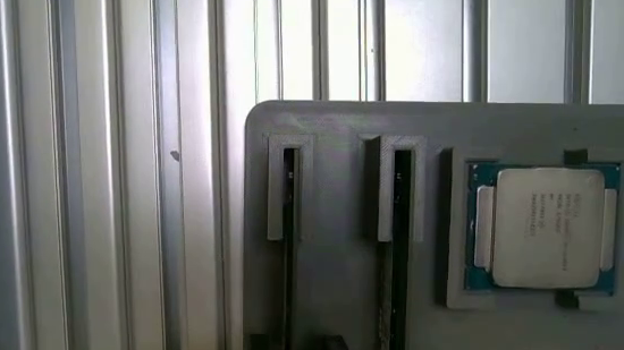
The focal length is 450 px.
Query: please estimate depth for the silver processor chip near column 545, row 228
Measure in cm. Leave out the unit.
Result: 15.5
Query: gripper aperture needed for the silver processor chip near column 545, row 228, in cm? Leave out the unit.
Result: 3.9
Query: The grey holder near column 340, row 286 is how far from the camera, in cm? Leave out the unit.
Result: 17.1
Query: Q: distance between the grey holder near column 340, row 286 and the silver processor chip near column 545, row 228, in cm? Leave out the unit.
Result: 7.4
